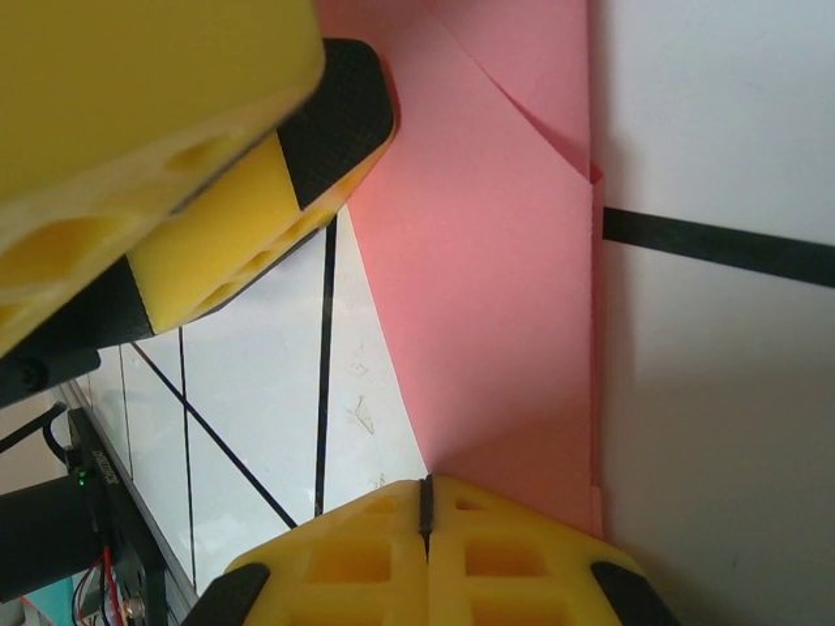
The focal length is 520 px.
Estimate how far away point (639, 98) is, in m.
0.06
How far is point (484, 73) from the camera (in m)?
0.07
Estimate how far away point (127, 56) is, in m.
0.04
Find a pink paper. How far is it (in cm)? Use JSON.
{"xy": [471, 214], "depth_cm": 7.8}
